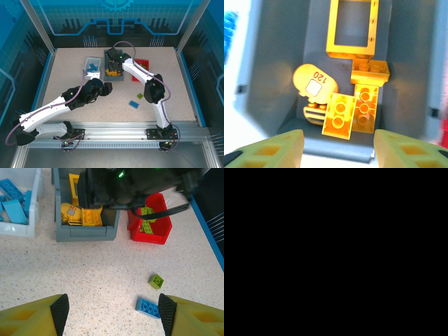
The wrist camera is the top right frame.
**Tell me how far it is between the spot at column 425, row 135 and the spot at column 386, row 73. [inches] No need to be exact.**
4 in

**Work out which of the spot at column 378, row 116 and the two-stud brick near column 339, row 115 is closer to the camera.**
The two-stud brick near column 339, row 115

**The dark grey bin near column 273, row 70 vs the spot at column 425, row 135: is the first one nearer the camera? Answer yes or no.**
No

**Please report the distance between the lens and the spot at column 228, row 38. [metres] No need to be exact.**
0.20 m

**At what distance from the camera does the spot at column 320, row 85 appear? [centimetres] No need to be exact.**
18 cm

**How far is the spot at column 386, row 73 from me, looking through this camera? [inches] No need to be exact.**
7 in

